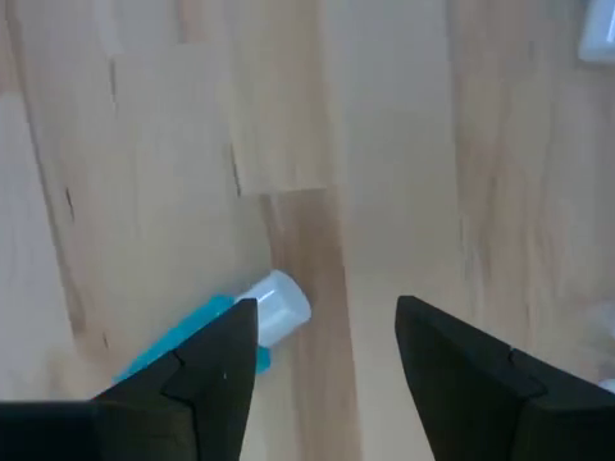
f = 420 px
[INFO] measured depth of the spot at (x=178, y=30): 15.8 cm.
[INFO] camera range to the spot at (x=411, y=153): 15.1 cm.
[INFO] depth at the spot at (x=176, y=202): 17.1 cm.
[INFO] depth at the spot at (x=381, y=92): 14.9 cm.
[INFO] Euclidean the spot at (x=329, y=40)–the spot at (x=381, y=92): 2.6 cm.
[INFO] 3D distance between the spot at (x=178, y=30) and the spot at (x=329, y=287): 11.6 cm.
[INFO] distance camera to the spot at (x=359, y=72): 14.9 cm.
